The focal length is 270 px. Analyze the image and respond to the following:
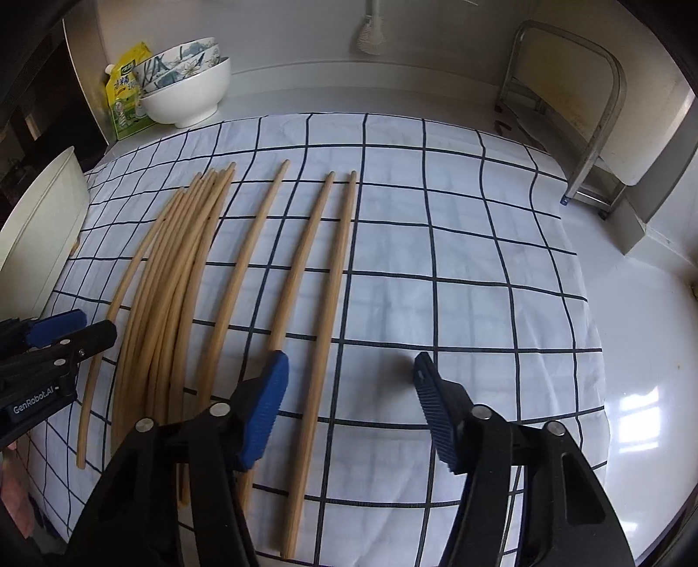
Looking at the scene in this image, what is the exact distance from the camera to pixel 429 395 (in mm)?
94

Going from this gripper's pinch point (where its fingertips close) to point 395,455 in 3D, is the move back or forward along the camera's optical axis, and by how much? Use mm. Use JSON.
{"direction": "back", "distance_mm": 25}

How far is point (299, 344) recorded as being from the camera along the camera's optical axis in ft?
0.425

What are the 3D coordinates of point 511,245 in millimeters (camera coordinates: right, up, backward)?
(108, 35, -156)

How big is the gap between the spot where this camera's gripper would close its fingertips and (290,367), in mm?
30

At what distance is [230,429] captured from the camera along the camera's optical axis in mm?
68

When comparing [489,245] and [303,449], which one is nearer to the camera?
[303,449]

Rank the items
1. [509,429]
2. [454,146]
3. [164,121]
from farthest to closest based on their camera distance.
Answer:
[164,121]
[454,146]
[509,429]

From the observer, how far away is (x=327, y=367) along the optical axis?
0.124 m

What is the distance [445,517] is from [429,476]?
2.5 cm

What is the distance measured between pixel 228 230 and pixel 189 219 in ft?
0.122

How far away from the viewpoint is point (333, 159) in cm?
19.2

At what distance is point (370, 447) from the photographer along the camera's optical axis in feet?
0.348

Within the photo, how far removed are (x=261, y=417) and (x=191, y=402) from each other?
6.2cm

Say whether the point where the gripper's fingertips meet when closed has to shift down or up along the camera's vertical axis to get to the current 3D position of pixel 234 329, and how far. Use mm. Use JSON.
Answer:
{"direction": "up", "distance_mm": 19}

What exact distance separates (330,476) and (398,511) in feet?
0.117

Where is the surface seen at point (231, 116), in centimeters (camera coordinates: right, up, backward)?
(-15.3, 23.4, -26.5)

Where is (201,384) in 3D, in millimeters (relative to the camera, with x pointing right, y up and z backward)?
(-74, -43, -114)

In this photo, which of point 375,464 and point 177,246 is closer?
point 375,464

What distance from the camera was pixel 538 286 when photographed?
14.0 centimetres

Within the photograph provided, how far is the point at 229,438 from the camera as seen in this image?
0.067 meters

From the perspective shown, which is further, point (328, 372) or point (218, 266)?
point (218, 266)

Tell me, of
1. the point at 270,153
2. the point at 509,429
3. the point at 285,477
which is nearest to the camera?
the point at 509,429

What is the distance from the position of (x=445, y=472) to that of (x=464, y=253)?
122 mm

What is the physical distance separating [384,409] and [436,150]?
0.599 feet

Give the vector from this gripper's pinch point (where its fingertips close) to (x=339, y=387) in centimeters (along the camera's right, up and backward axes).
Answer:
(-0.6, -0.5, 1.0)

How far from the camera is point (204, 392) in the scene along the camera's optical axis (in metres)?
0.113
